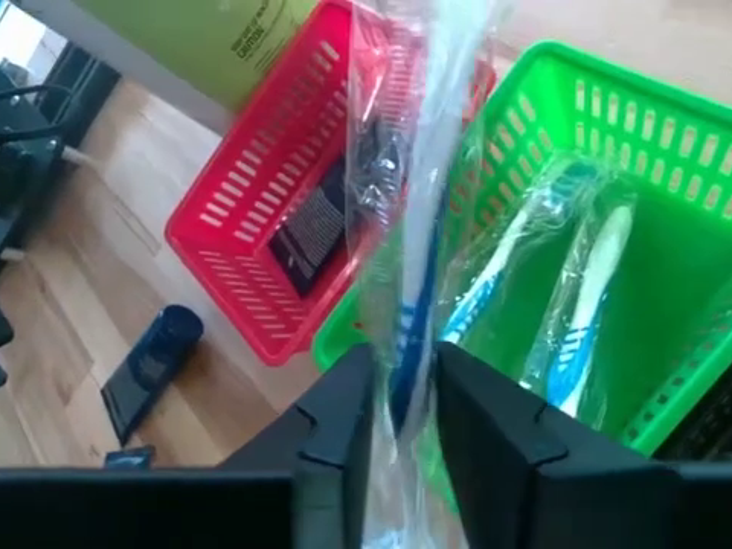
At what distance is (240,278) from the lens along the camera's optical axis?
256mm

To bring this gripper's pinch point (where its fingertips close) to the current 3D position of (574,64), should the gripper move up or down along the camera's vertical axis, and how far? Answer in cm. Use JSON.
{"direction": "up", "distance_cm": 9.2}

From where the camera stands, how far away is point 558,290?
0.619 ft

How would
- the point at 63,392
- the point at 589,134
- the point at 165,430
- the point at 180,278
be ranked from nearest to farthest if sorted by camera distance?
1. the point at 589,134
2. the point at 165,430
3. the point at 180,278
4. the point at 63,392

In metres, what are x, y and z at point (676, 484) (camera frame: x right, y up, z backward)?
(0.022, -0.015, -0.036)

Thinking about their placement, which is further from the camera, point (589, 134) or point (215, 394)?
point (215, 394)

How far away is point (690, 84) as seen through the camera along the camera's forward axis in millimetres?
207

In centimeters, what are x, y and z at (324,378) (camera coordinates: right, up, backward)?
(-0.7, -1.8, -8.5)

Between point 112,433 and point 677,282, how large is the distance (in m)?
0.339

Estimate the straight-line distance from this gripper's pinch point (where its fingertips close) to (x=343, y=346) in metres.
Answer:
0.094

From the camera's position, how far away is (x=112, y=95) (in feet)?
1.395

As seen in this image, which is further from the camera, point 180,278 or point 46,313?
point 46,313

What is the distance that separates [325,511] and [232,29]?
0.774ft

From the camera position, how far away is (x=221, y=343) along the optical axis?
300 mm

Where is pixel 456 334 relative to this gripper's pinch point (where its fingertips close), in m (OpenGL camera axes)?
(0.023, -0.003, -0.072)

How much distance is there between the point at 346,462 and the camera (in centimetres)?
6.0

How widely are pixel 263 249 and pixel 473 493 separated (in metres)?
0.230

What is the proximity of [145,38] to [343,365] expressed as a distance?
197 mm

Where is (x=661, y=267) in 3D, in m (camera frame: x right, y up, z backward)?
(0.115, 0.003, -0.193)

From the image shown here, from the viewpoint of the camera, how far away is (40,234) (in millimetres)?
432

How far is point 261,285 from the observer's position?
0.849 feet

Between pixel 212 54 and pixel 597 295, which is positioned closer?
pixel 597 295

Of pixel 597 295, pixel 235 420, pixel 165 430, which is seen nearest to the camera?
pixel 597 295

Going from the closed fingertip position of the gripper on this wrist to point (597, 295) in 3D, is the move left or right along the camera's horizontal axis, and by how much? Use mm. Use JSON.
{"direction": "right", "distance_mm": 72}

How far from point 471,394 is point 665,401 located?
0.326ft

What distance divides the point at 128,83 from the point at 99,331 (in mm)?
212

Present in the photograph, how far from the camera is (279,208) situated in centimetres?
29.1
